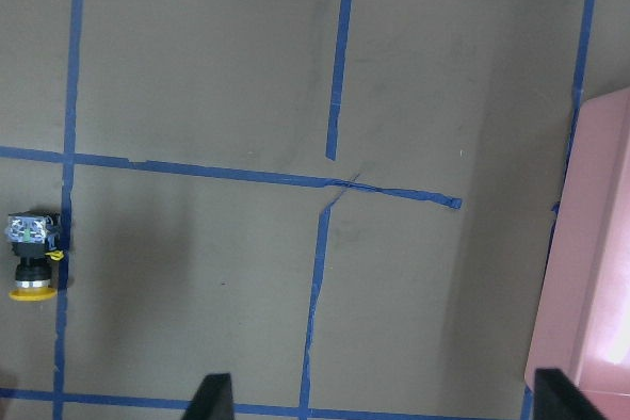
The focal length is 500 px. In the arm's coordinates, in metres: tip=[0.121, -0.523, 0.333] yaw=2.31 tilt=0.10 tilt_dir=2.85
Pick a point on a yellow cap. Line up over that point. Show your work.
Yellow cap: pixel (34, 293)
Where the gripper would land: (331, 245)
Error right in the picture ~ -0.272 m
Error up in the picture ~ -0.032 m
Picture right, in the arm's axes = (cos(yaw), sin(yaw)) = (cos(2.31), sin(2.31)) = (-0.674, 0.739)
Picture up, in the arm's axes = (-sin(yaw), cos(yaw)) = (-0.739, -0.674)
Move = error right * picture right + error up * picture up = -0.272 * (-0.674, 0.739) + (-0.032) * (-0.739, -0.674) = (0.207, -0.179) m
Target = tip + move = (0.121, -0.523) + (0.207, -0.179) = (0.328, -0.702) m
Length of the move = sqrt(0.207**2 + (-0.179)**2) = 0.274 m
Lined up before the move (within 0.02 m)? 0.274 >= 0.02, so no
